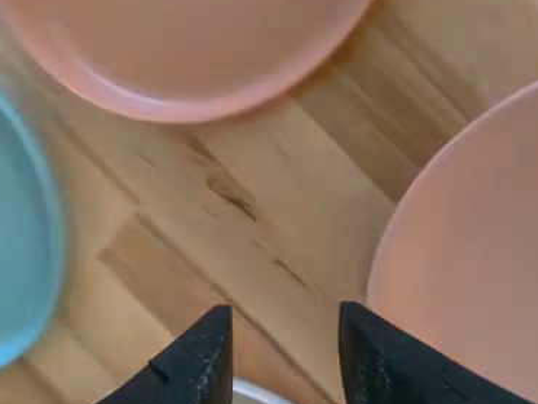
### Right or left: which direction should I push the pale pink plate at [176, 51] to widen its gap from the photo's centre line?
left

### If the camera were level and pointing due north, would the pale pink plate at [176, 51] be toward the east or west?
west

